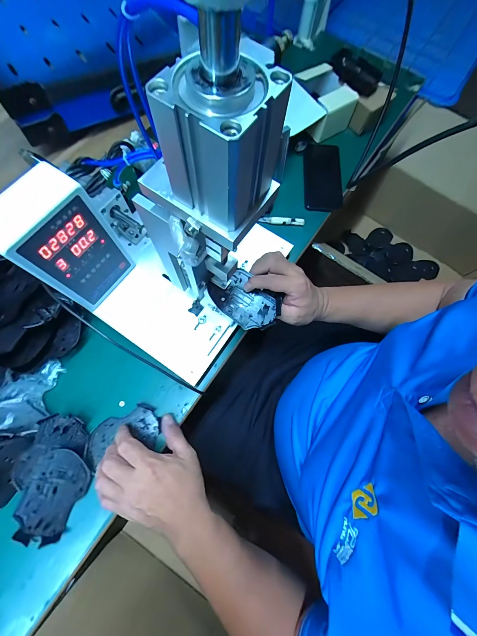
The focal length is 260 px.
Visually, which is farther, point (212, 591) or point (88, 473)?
point (88, 473)

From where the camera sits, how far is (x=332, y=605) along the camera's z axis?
7.70 inches

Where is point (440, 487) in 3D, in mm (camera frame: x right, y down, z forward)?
(122, 103, 157)

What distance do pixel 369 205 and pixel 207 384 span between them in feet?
2.953

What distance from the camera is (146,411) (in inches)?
16.02

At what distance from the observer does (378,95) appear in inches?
21.60

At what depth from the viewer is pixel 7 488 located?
36.2cm

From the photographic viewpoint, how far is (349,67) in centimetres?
58.5

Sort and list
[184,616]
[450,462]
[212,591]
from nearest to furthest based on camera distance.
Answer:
1. [450,462]
2. [212,591]
3. [184,616]

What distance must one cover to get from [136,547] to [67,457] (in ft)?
0.662

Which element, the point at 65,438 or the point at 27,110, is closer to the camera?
the point at 65,438

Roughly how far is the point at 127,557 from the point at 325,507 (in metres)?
0.346

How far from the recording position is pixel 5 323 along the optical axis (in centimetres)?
36.3

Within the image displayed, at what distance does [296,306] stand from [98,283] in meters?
0.306

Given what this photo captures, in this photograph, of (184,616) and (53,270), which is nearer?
(53,270)

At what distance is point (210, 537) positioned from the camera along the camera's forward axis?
316 millimetres

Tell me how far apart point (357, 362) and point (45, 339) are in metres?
0.465

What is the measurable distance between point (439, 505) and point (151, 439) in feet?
1.174

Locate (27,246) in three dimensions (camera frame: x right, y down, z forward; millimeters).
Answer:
(-222, -76, 274)

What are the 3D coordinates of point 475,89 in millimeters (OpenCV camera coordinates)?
(751, -724, 828)

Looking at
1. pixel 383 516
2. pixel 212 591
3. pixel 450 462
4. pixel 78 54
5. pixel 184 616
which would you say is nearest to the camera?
pixel 450 462

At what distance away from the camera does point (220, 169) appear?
0.154 meters

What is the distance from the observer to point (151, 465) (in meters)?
0.329
